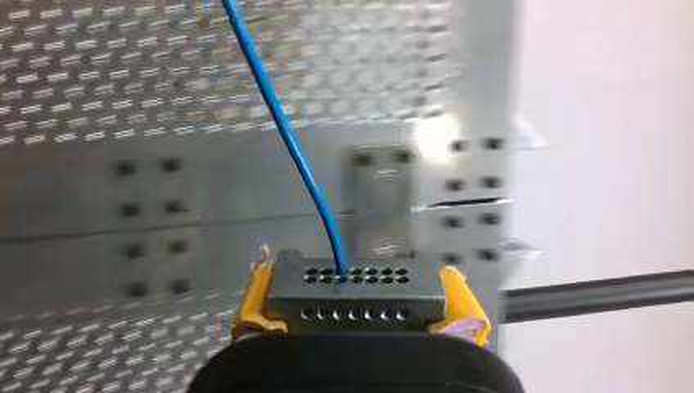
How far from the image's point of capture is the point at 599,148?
16.43 inches

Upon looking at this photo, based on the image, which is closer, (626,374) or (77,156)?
(77,156)

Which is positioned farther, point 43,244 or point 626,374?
point 626,374

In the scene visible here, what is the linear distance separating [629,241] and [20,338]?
506 millimetres

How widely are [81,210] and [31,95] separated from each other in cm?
8.3

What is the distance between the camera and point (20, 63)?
32.9 cm

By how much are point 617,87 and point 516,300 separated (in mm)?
198

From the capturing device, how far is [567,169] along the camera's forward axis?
41.8cm

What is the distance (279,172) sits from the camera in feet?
1.197

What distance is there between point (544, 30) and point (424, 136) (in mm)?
124

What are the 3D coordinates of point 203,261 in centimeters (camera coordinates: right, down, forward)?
(-10.9, 3.8, 37.1)

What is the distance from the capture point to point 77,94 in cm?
33.7

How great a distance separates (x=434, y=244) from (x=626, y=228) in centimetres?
18.6

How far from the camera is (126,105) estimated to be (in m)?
0.343

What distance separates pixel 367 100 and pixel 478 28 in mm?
97

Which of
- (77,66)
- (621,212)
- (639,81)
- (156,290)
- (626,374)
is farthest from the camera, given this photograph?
(626,374)

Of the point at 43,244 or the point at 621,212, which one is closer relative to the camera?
the point at 43,244

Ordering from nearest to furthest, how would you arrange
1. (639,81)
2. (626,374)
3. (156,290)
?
(156,290) → (639,81) → (626,374)

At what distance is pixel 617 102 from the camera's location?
1.341 feet

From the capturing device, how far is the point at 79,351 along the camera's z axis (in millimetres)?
372

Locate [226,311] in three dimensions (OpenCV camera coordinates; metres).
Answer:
(-0.094, 0.078, 0.381)

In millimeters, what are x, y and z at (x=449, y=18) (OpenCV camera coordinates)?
(73, -139, 358)

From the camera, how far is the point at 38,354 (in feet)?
1.208
